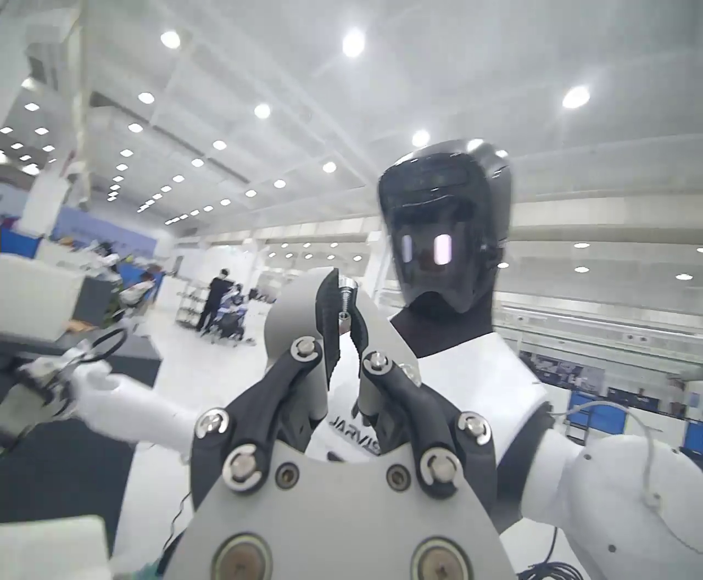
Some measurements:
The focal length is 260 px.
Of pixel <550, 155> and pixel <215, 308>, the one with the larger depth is pixel <215, 308>.
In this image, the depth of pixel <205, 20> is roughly 2.94 metres.
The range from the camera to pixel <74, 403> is 0.37 metres.
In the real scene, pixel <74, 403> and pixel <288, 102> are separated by 4.61 metres, point to point.
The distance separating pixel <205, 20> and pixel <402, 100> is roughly 2.64 metres.
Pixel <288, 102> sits 3.83 metres from the camera.
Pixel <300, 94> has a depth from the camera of 3.61 metres.
